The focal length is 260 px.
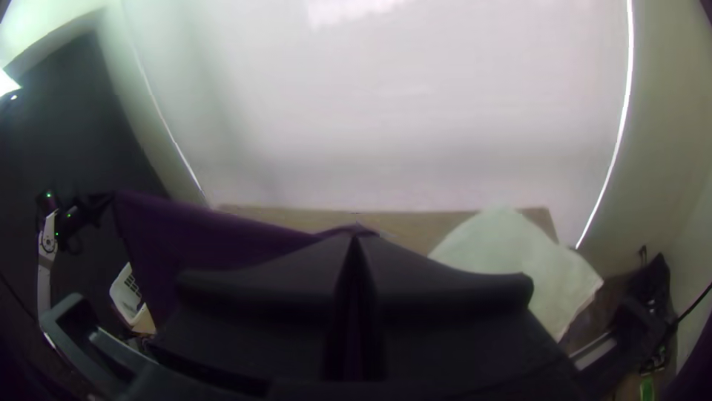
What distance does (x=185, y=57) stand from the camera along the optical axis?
0.75 metres

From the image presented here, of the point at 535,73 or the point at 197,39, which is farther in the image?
the point at 197,39

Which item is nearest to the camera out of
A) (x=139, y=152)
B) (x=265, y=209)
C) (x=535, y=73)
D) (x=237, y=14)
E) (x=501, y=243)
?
(x=501, y=243)

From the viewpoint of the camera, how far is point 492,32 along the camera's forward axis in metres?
0.47

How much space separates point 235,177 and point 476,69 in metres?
1.04

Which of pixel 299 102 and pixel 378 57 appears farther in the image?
pixel 299 102

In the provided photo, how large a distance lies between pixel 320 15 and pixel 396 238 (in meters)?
0.61

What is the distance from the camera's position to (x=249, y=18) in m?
0.61

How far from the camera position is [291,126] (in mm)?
804

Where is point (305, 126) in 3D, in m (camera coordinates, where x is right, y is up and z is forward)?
(-0.160, 0.137, 0.789)

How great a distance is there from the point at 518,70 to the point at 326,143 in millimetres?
598

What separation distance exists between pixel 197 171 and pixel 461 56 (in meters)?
1.32

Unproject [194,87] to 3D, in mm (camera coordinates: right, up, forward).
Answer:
(-649, 329, 834)

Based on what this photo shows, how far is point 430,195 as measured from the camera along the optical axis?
79.5 cm

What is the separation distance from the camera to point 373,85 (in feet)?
2.11

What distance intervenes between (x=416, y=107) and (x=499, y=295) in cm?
64.7

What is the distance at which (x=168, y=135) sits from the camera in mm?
1091

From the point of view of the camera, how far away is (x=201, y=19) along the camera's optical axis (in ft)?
2.10

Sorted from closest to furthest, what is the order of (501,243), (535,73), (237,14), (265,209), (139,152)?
1. (501,243)
2. (535,73)
3. (237,14)
4. (265,209)
5. (139,152)

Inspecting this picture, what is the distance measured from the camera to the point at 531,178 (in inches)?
25.26

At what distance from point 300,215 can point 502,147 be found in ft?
2.16

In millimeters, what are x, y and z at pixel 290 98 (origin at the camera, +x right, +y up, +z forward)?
(-203, 220, 742)
